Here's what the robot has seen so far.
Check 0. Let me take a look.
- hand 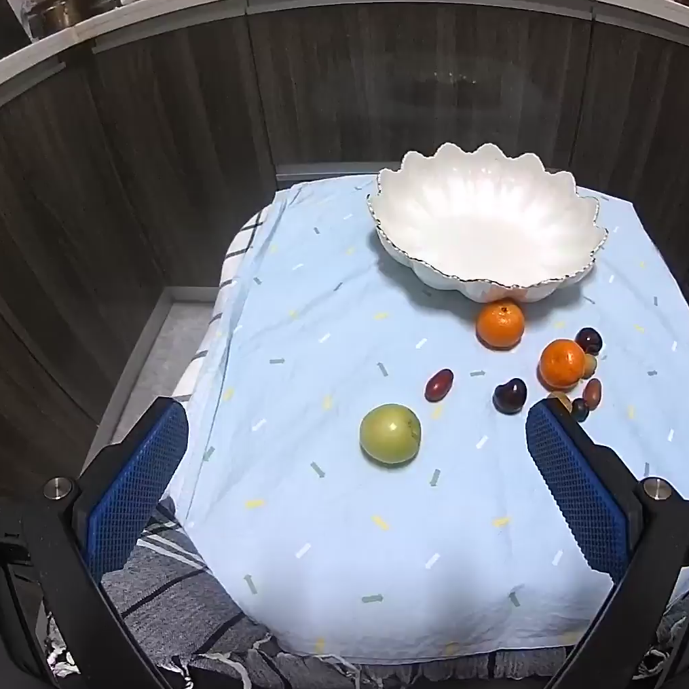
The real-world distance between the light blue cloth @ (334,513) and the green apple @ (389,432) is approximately 7.9 centimeters.
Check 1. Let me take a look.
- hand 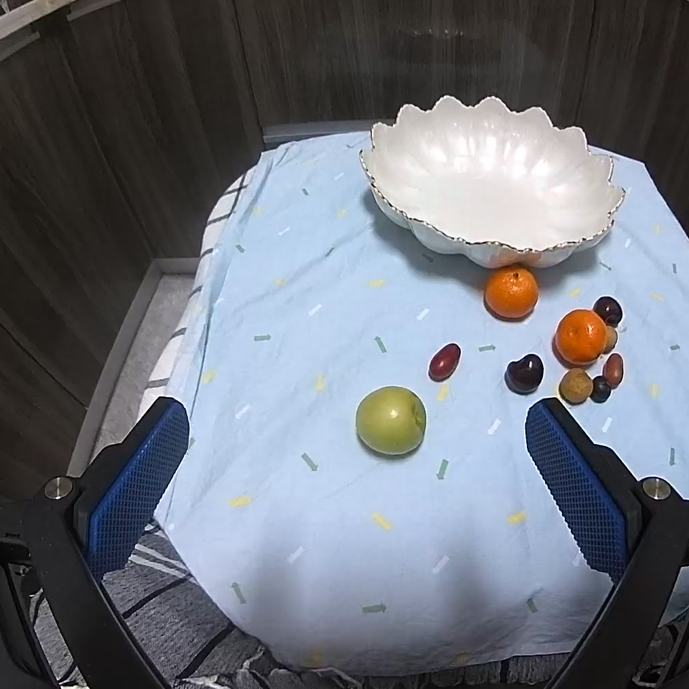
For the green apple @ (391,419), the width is 4.8 centimeters.
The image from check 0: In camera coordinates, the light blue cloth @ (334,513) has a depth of 29.0 centimeters.
